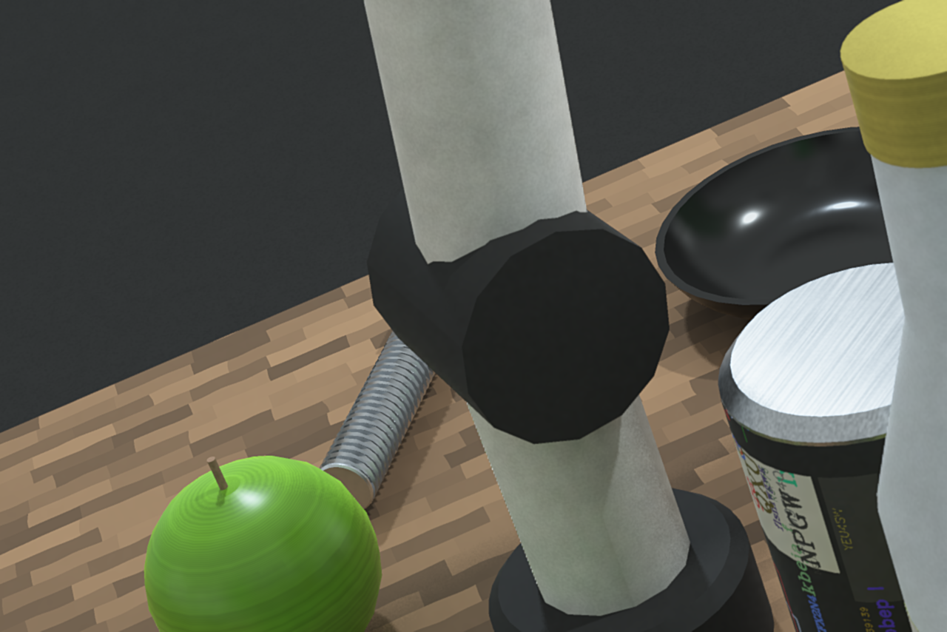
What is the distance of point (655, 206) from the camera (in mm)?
855

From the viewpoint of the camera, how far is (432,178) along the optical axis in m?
0.550

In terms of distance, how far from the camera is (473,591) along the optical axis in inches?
27.34

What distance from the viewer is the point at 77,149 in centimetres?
297.6

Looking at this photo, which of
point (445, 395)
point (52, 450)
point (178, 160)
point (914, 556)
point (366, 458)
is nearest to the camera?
point (914, 556)

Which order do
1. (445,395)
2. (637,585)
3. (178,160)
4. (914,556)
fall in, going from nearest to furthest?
1. (914,556)
2. (637,585)
3. (445,395)
4. (178,160)

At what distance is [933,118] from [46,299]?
232.9 cm

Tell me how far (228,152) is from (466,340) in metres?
2.302

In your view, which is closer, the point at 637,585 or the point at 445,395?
the point at 637,585

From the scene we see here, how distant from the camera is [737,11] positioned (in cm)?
269.8

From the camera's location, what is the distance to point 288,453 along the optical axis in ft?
2.600

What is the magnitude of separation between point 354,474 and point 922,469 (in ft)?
1.091

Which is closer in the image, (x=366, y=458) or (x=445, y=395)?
(x=366, y=458)

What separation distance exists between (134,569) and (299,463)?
11.2 centimetres

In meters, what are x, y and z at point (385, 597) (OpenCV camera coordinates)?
(-0.026, 0.085, 0.706)

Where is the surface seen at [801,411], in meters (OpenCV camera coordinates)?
(0.070, 0.021, 0.502)

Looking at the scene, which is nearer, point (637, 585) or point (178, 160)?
point (637, 585)

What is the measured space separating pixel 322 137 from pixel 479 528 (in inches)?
81.78

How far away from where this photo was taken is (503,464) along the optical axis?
1.943ft

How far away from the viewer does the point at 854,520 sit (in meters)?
0.507

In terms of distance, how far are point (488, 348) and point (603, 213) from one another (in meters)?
0.319

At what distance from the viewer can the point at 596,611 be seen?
1.996 feet

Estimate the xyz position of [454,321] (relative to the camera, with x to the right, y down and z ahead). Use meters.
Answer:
(-0.004, 0.001, 0.551)
